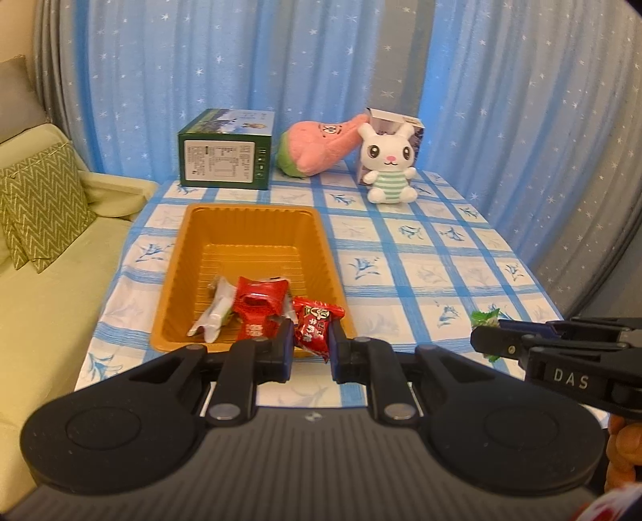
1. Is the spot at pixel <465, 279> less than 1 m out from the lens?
yes
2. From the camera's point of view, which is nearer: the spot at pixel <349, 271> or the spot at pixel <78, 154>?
the spot at pixel <349, 271>
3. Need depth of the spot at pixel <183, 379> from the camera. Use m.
0.072 m
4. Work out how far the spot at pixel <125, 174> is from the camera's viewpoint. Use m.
1.117 m
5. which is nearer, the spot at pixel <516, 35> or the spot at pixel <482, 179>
the spot at pixel <516, 35>
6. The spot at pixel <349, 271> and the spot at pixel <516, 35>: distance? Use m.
0.907 m
